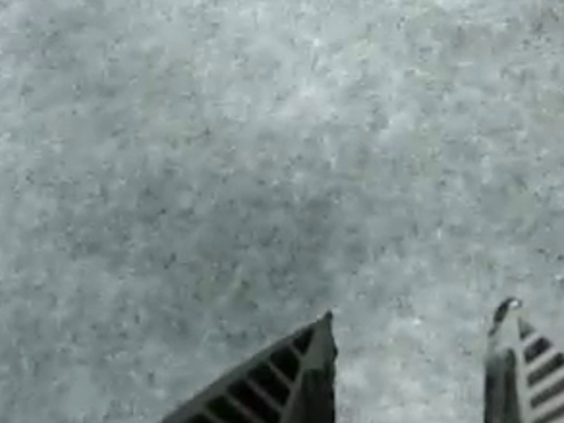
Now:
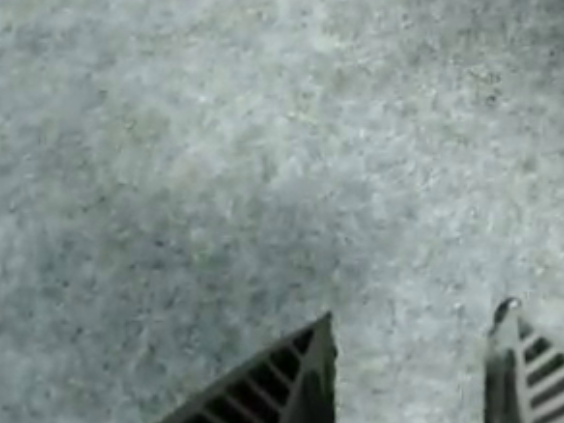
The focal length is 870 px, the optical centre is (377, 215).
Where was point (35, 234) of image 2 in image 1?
[138, 161]
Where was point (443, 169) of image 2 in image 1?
[556, 141]
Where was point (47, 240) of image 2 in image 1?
[149, 168]
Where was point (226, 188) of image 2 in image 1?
[333, 136]
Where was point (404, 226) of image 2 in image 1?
[511, 194]
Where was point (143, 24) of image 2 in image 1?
out of view
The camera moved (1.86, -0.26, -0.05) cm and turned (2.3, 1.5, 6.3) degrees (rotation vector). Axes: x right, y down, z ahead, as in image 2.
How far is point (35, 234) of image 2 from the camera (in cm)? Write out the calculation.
Same point in image 1: (138, 161)
Lens distortion: small
With the camera's turn undone = (138, 161) rotated by (-2.3, -1.5, -6.3) degrees = (111, 224)
Disparity in x = 111 - 35 = 76 px
Pixels from centre = 111 - 377 = -266 px
Depth = (focal length · move right - pixels from centre · move ahead) / disparity = (870 · 1.86 - (-266) · (-0.05)) / 76 = (1618.2 - 13.3) / 76 = 1604.9 / 76 = 21.1 cm
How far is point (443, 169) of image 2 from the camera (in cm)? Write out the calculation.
Same point in image 1: (556, 141)
Lens distortion: small
With the camera's turn undone = (556, 141) rotated by (-2.3, -1.5, -6.3) degrees = (525, 159)
Disparity in x = 525 - 443 = 82 px
Pixels from centre = 525 - 377 = 148 px
Depth = (focal length · move right - pixels from centre · move ahead) / disparity = (870 · 1.86 - 148 · (-0.05)) / 82 = (1618.2 - (-7.4)) / 82 = 1625.6 / 82 = 19.8 cm
